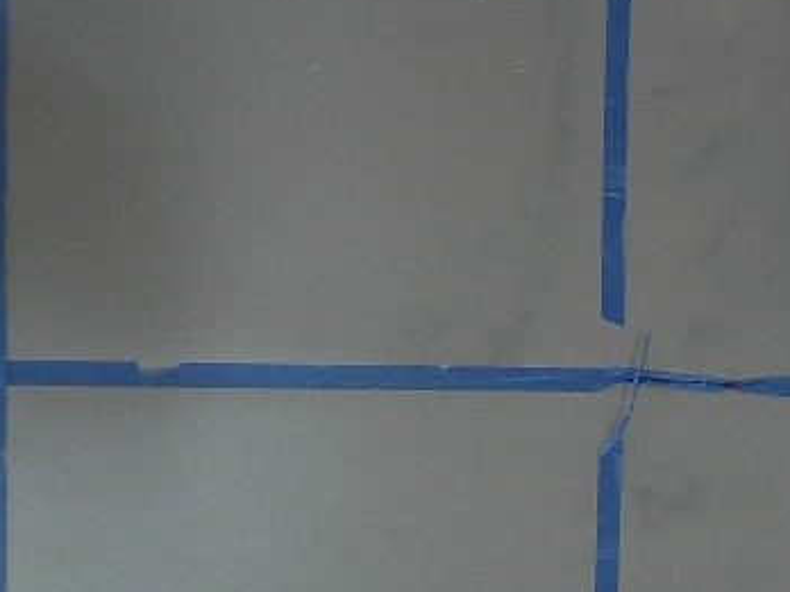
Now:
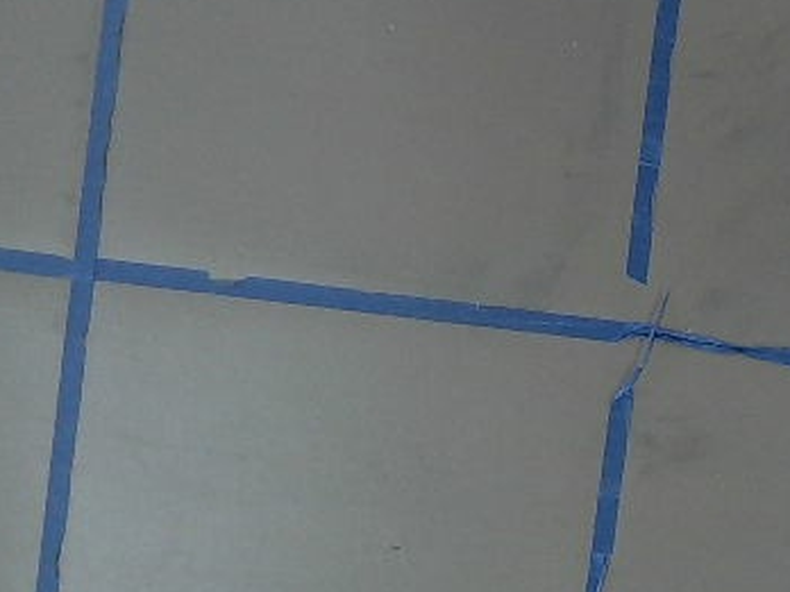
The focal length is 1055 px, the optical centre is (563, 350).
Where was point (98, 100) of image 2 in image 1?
out of view
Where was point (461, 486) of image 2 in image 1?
[446, 566]
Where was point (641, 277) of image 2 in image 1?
[618, 318]
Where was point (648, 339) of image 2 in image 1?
[632, 384]
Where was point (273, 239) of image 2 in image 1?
[207, 319]
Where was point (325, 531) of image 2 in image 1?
out of view
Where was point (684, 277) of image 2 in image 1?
[664, 314]
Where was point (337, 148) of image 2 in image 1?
[268, 211]
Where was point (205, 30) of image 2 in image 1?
[102, 92]
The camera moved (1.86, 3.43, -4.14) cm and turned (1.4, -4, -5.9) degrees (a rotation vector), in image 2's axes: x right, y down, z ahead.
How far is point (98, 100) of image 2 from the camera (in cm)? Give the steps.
Same point in image 1: out of view, so can't triangulate
Depth by eye: about 46.5 cm
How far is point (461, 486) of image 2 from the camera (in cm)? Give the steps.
Same point in image 1: (446, 566)
Lens distortion: small
With the camera's turn undone = (446, 566) rotated by (-1.4, 4, 5.9) degrees = (497, 582)
Disparity in y = 582 - 486 = 96 px
Pixels from centre = 582 - 350 = 232 px
Depth = (focal length * move down - pixels from centre * move ahead) / disparity = (1055 * 3.43 - 232 * (-4.14)) / 96 = (3618.65 - (-960.48)) / 96 = 4579.13 / 96 = 47.7 cm
